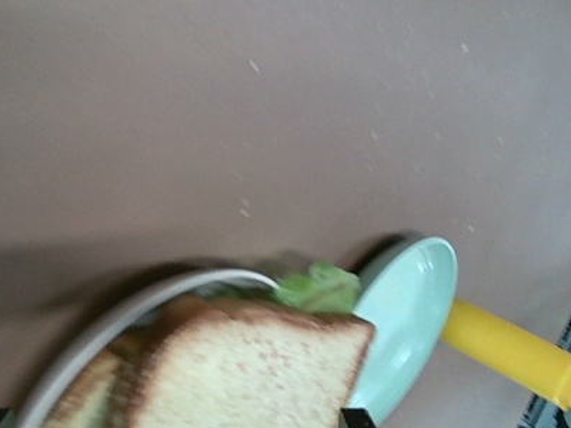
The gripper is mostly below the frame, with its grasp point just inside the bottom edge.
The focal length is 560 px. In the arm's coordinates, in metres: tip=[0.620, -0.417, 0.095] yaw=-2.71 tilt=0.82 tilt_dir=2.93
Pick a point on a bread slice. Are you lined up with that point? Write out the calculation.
Bread slice: at (226, 413)
Spot straight below the gripper: (26, 267)
Gap right in the picture ≈ 0.060 m
Gap up in the picture ≈ -0.089 m
Picture right, in the arm's axes = (cos(yaw), sin(yaw)) = (cos(-2.71), sin(-2.71)) = (-0.908, -0.418)
Picture up, in the arm's axes = (-sin(yaw), cos(yaw)) = (0.418, -0.908)
Move = gap right × picture right + gap up × picture up = 0.060 × (-0.908, -0.418) + (-0.089) × (0.418, -0.908) = (-0.092, 0.056) m
New position = tip + move = (0.620, -0.417) + (-0.092, 0.056) = (0.528, -0.361) m
Length of the move = √((-0.092)² + 0.056²) = 0.108 m
Lined up (within 0.02 m)? 0.108 ≥ 0.02, so no
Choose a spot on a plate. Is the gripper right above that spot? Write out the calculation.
Plate: at (410, 283)
Spot straight below the gripper: (26, 267)
Gap right in the picture ≈ 0.331 m
Gap up in the picture ≈ -0.181 m
Picture right, in the arm's axes = (cos(yaw), sin(yaw)) = (cos(-2.71), sin(-2.71)) = (-0.908, -0.418)
Picture up, in the arm's axes = (-sin(yaw), cos(yaw)) = (0.418, -0.908)
Move = gap right × picture right + gap up × picture up = 0.331 × (-0.908, -0.418) + (-0.181) × (0.418, -0.908) = (-0.376, 0.026) m
New position = tip + move = (0.620, -0.417) + (-0.376, 0.026) = (0.244, -0.391) m
Length of the move = √((-0.376)² + 0.026²) = 0.377 m
Lined up (within 0.02 m)? 0.377 ≥ 0.02, so no
